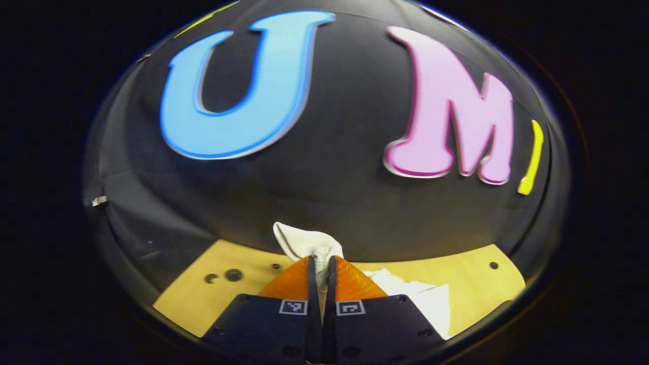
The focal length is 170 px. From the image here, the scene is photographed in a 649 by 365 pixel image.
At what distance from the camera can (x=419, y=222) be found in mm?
268

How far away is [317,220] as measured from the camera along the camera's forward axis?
0.288 m

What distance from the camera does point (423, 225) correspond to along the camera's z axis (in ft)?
0.892

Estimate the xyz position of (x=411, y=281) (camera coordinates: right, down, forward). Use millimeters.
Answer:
(215, 266, 292)

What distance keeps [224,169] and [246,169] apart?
0.047 metres

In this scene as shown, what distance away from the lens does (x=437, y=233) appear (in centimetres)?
27.8

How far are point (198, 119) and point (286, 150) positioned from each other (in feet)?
0.572

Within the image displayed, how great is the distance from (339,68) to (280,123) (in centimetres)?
11.6

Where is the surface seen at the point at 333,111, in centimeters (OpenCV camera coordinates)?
(1.1, -10.8, 18.5)

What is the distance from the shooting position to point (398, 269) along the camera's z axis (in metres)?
0.343

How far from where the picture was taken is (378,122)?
18.6 centimetres

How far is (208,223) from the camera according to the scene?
344 mm

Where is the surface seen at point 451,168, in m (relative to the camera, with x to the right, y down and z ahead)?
(0.202, -0.033, 0.200)

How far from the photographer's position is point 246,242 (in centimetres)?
37.8

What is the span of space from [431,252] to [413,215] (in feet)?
0.611

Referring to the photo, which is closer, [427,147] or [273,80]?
[273,80]

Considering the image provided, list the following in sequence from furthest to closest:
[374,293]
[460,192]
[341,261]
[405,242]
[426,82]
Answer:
1. [405,242]
2. [460,192]
3. [426,82]
4. [341,261]
5. [374,293]

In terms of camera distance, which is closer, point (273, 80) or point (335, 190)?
point (273, 80)

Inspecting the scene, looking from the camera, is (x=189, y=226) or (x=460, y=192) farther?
(x=189, y=226)

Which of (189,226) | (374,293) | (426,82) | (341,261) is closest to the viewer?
(374,293)

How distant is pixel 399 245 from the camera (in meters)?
0.316

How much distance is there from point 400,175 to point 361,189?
0.214 ft

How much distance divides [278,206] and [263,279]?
0.785ft
